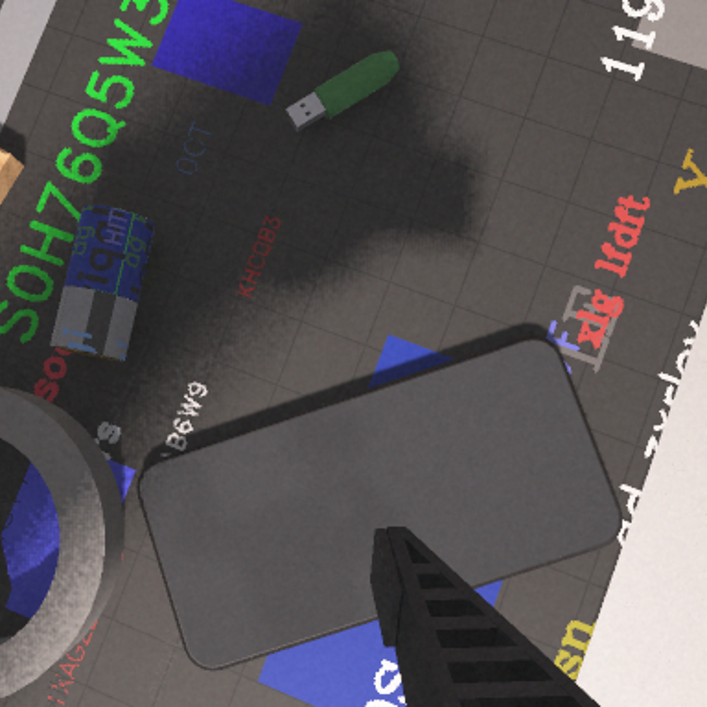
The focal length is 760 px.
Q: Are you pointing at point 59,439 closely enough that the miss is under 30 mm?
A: no
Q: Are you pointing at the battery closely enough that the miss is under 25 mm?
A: no
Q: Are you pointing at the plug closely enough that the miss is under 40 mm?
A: no
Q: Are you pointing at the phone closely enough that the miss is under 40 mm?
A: no
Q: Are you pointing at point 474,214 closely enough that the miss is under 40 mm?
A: no
